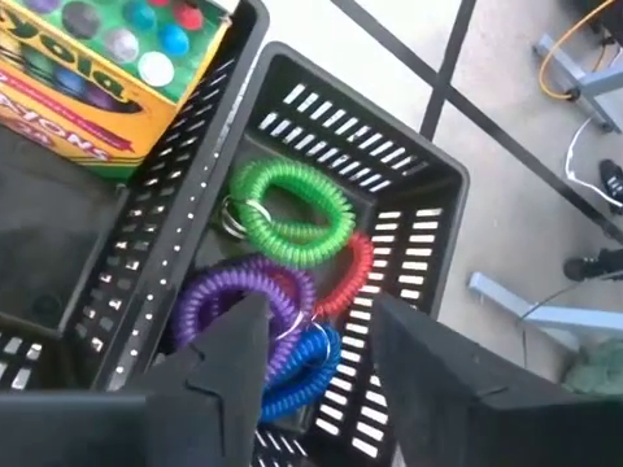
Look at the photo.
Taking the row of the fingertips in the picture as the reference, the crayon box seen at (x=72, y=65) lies above it.
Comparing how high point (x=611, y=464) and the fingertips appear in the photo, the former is lower.
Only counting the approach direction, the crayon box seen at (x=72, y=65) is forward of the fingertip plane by 0.6 cm.
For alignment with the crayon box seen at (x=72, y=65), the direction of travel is left.
